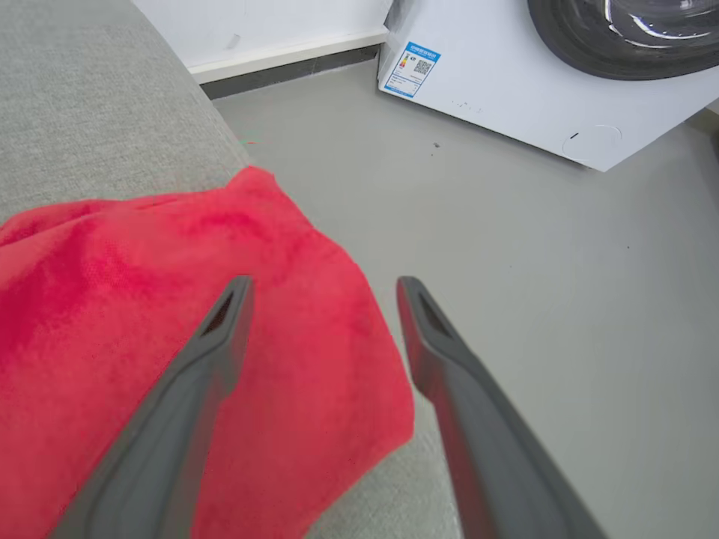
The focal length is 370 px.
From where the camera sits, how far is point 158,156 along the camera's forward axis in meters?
0.159

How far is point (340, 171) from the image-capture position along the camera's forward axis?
2.271ft

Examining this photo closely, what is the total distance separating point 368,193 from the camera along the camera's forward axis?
691mm

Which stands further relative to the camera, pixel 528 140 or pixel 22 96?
pixel 528 140

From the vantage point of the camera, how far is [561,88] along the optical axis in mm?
795

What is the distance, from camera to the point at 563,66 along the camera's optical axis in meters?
0.744

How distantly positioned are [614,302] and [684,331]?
0.569ft

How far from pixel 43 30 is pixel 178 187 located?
0.117 metres

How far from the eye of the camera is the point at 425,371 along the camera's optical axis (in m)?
0.084

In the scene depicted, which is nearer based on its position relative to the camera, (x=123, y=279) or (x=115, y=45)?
(x=123, y=279)

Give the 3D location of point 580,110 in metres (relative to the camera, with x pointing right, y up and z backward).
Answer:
(0.481, 0.348, -0.836)

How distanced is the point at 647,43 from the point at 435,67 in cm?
35.7

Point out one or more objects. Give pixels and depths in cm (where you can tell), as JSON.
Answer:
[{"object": "red sheet", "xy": [67, 337]}, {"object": "white washing machine", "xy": [514, 82], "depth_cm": 79.5}, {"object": "grey floor", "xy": [553, 284], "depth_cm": 78.2}]

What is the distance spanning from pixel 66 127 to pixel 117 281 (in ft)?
0.274

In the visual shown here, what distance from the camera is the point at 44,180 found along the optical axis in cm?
13.2

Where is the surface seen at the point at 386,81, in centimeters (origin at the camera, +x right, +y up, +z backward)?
(5.9, 42.5, -83.1)

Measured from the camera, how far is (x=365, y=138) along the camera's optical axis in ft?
2.568
